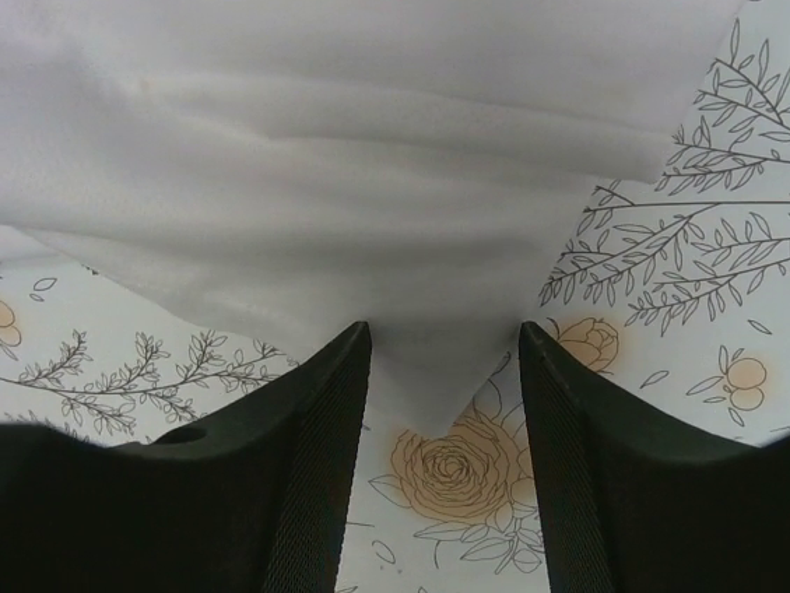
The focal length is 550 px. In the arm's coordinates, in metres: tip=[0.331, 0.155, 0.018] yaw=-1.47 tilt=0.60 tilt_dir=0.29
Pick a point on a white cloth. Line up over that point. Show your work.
White cloth: pixel (299, 129)
Going straight down, the gripper lands at: (446, 326)
Gap right in the image ≈ -0.037 m
Gap up in the image ≈ 0.054 m
Image right, in the arm's axes = (cos(yaw), sin(yaw)) = (cos(-1.47), sin(-1.47)) = (0.101, -0.995)
Image up, in the arm's axes = (-sin(yaw), cos(yaw)) = (0.995, 0.101)
Move = gap right × image right + gap up × image up = -0.037 × (0.101, -0.995) + 0.054 × (0.995, 0.101) = (0.050, 0.042) m
Target = tip + move = (0.331, 0.155) + (0.050, 0.042) = (0.381, 0.197) m
Length of the move = √(0.050² + 0.042²) = 0.065 m
Lined up already (within 0.02 m)? 0.065 ≥ 0.02, so no
